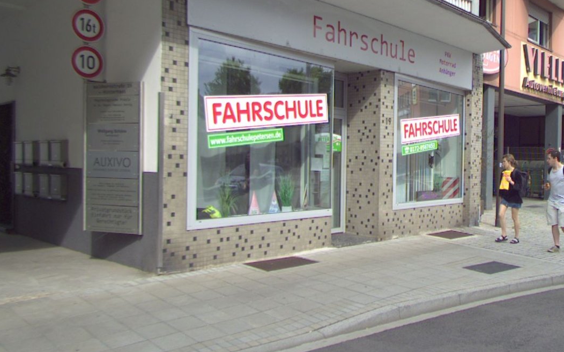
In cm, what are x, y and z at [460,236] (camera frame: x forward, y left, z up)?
(990, -344, -112)

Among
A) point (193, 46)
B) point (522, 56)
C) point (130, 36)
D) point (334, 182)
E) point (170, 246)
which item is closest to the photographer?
point (170, 246)

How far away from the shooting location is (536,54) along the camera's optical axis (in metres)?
16.3

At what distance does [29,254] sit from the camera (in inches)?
311

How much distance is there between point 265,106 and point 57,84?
3.53m

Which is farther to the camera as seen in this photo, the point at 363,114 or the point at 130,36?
the point at 363,114

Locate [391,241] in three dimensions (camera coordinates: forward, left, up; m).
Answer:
(9.06, -1.90, -1.10)

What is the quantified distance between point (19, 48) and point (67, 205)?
332cm

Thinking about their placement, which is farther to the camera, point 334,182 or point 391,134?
point 391,134

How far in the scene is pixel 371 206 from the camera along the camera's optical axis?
9432mm

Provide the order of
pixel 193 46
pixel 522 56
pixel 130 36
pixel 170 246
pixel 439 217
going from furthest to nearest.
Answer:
pixel 522 56
pixel 439 217
pixel 193 46
pixel 130 36
pixel 170 246

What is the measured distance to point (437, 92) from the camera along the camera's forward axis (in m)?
11.9

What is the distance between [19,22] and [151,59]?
4861 millimetres

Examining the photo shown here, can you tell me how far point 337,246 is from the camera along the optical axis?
8.52 m

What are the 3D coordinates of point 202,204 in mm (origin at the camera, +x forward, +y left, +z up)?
(7786, 1103, -389)

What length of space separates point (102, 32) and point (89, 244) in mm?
2861

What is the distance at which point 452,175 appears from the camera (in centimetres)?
1159

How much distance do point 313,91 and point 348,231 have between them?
280cm

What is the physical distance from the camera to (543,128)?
23238 mm

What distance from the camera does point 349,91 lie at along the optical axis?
384 inches

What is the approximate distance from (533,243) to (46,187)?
833cm

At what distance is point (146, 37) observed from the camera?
677cm

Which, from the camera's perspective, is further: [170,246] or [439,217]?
[439,217]
